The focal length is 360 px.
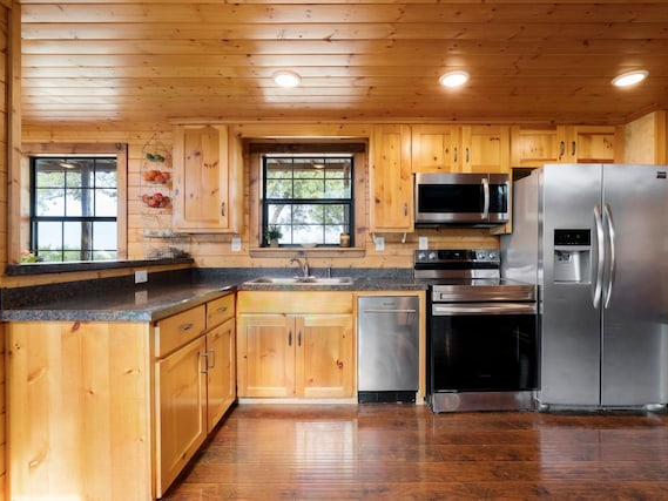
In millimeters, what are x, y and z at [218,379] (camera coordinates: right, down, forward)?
(-732, 827, 2362)

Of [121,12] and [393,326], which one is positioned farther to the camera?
[393,326]

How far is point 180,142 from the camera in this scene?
309cm

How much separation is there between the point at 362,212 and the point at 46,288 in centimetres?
231

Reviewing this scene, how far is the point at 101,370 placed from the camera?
5.20ft

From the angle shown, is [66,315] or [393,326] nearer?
[66,315]

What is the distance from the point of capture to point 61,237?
356cm

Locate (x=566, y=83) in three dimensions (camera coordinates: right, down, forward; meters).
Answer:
(1.57, -1.12, 2.38)

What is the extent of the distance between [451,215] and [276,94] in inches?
64.4

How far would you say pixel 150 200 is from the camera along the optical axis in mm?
3251

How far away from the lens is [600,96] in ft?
8.40

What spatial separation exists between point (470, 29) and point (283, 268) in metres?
2.29

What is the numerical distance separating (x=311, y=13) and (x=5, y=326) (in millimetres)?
1952

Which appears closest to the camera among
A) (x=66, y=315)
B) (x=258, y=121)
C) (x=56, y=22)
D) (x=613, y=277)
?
(x=66, y=315)

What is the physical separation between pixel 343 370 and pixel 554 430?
56.7 inches

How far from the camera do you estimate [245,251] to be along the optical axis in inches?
133

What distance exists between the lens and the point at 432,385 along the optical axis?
2.58m

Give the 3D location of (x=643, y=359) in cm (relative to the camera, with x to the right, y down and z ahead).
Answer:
(220, 77, 248)

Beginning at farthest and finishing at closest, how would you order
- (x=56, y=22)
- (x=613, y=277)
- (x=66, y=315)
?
(x=613, y=277) → (x=56, y=22) → (x=66, y=315)

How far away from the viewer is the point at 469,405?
2564 millimetres

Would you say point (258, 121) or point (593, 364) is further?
point (258, 121)

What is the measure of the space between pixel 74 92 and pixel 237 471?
2.76 meters

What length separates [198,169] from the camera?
3077 millimetres
